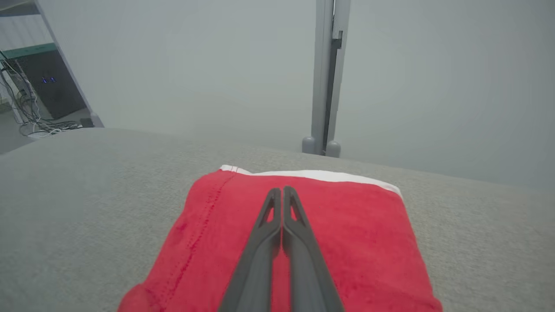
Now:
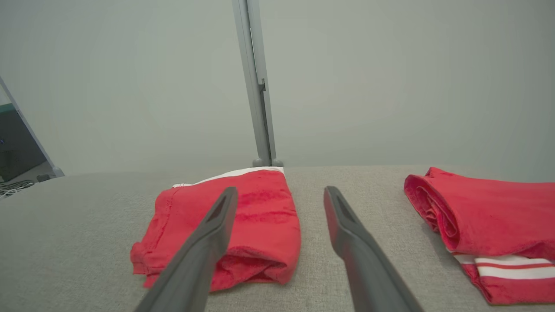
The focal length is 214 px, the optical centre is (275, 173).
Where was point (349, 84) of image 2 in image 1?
[467, 52]
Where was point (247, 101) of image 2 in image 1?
[312, 61]
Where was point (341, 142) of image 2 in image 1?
[427, 133]
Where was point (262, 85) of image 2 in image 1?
[337, 40]
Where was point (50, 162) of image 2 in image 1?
[89, 108]
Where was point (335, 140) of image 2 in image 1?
[420, 129]
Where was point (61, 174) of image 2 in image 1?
[99, 122]
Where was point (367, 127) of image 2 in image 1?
[473, 118]
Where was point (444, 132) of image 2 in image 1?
out of view
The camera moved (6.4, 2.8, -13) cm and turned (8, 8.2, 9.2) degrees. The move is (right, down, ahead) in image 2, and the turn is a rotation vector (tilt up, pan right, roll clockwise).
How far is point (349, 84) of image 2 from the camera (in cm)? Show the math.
Same point in image 1: (467, 52)
Lens distortion: too large to triangulate
Depth by eye ≈ 60.8 cm
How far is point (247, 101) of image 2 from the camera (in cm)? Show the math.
Same point in image 1: (312, 61)
Lens distortion: small
Corrected for the turn = (312, 61) rotated by (-8, -8.2, -9.2) degrees = (265, 96)
Disparity in x = 265 - 247 = 18 px
Pixels from centre = 265 - 275 = -10 px
Depth = (focal length * move right - pixels from centre * move ahead) / disparity = (214 * 6.4 - (-10) * (-13)) / 18 = (1369.6 - 130) / 18 = 1239.6 / 18 = 68.9 cm
